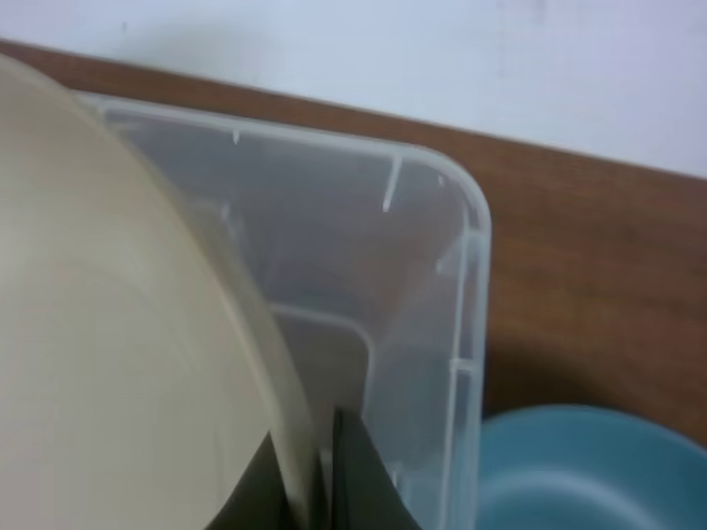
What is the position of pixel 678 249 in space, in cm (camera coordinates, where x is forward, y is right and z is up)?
(33.4, 21.1, 1.0)

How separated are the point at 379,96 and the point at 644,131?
6.81 inches

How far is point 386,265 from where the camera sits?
9.24 inches

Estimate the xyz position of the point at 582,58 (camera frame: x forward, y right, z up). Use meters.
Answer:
(0.290, 0.132, 0.120)

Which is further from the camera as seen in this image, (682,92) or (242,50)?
(242,50)

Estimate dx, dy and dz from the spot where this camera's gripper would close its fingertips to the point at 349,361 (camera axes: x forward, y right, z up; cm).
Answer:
(17.6, 0.8, -2.0)

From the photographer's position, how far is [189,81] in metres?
0.358

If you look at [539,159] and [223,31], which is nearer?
[223,31]

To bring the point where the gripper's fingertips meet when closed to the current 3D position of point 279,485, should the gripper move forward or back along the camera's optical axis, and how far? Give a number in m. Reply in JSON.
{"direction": "back", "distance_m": 0.029}

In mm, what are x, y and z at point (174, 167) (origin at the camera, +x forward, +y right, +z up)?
(183, -71, 39)

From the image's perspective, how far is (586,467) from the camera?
241 mm

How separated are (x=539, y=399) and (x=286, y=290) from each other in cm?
15.3

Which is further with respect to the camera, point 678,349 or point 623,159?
point 623,159

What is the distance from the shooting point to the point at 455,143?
35.4 cm

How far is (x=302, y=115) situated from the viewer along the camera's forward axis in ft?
1.159

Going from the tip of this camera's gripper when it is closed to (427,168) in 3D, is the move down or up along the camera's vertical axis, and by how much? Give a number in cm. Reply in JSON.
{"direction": "up", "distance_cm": 6.8}

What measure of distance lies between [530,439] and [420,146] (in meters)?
0.207

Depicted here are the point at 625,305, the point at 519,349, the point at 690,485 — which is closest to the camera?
the point at 690,485

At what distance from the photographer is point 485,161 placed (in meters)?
0.349

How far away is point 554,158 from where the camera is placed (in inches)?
14.13

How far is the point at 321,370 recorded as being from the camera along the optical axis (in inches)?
10.50

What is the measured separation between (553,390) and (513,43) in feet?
0.662

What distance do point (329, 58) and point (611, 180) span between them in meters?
0.216

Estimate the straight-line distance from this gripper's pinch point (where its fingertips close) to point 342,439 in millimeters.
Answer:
20

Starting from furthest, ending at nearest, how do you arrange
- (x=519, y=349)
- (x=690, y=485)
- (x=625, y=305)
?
(x=625, y=305) > (x=519, y=349) > (x=690, y=485)

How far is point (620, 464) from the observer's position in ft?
0.783

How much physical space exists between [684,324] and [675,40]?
0.162 m
